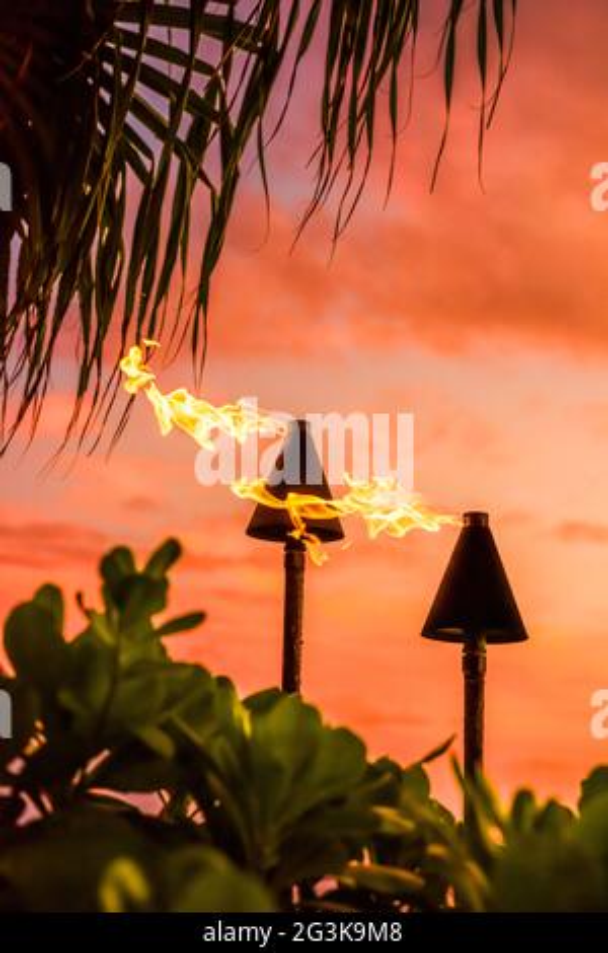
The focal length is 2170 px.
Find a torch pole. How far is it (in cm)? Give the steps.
Location: (473, 710)
Opposite edges: (469, 822), (475, 637)
Apparent size = √((475 − 469)² + (822 − 637)²) = 185 px
Real size ≈ 42.3 cm
Distance from the camera = focal length × real size ÷ apparent size = 2170 × 42.3 ÷ 185 = 496.2 cm
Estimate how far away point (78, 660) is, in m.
2.137
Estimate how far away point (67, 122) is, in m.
3.728
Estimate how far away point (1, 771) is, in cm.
215.0
